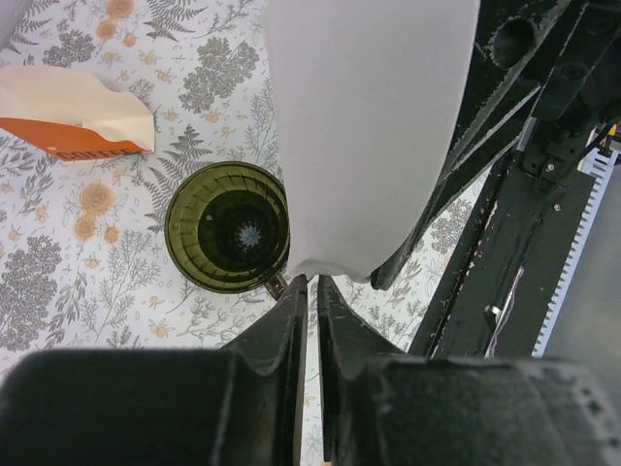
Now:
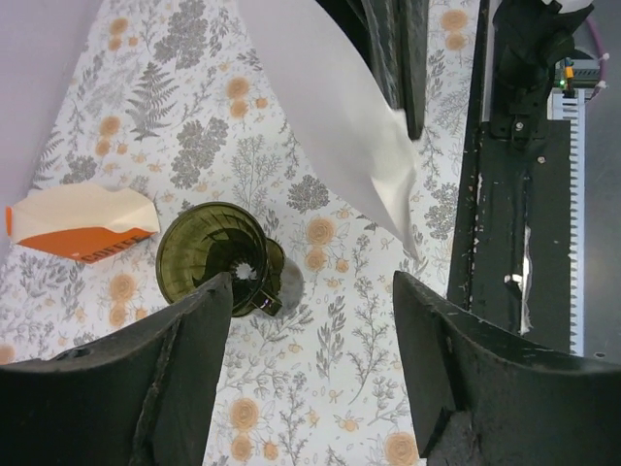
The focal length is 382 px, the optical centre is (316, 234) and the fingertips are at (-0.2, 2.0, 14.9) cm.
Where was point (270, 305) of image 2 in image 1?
[278, 288]
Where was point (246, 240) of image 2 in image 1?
[267, 209]
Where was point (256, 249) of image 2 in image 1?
[276, 220]
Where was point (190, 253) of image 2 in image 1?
[202, 205]
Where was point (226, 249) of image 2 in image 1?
[240, 209]
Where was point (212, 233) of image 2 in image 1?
[231, 191]
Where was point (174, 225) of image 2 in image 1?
[195, 173]
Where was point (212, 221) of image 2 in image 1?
[237, 181]
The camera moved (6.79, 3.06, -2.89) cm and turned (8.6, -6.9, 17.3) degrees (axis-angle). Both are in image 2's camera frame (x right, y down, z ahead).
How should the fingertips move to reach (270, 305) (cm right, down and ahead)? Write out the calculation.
In image 1: (278, 288)
Lens distortion: small
Corrected for the turn = (278, 288) rotated by (-8.6, 6.9, -17.3) degrees = (350, 349)
Disparity in x = 350 - 270 = 80 px
Pixels from centre = 350 - 316 = 34 px
Depth = (focal length * move right - pixels from centre * move ahead) / disparity = (382 * 6.79 - 34 * (-2.89)) / 80 = (2593.78 - (-98.26)) / 80 = 2692.04 / 80 = 33.7 cm
Right of the camera = (x - centre x) * depth / focal length = (270 - 316) * 33.7 / 382 = -4.1 cm
Down from the camera = (y - centre y) * depth / focal length = (305 - 234) * 33.7 / 382 = 6.3 cm
Offset = (right, down, depth) - fingertips = (-4.1, 6.3, 33.7) - (-0.2, 2.0, 14.9) = (-3.9, 4.3, 18.8) cm
Between the fingers? no
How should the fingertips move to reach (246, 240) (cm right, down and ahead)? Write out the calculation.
In image 1: (267, 209)
Lens distortion: small
Corrected for the turn = (267, 209) rotated by (-8.6, 6.9, -17.3) degrees = (316, 274)
Disparity in x = 316 - 246 = 70 px
Pixels from centre = 316 - 316 = 0 px
Depth = (focal length * move right - pixels from centre * move ahead) / disparity = (382 * 6.79 - 0 * (-2.89)) / 70 = (2593.78 - 0) / 70 = 2593.78 / 70 = 37.1 cm
Right of the camera = (x - centre x) * depth / focal length = (246 - 316) * 37.1 / 382 = -6.8 cm
Down from the camera = (y - centre y) * depth / focal length = (240 - 234) * 37.1 / 382 = 0.6 cm
Offset = (right, down, depth) - fingertips = (-6.8, 0.6, 37.1) - (-0.2, 2.0, 14.9) = (-6.6, -1.4, 22.2) cm
Between the fingers? no
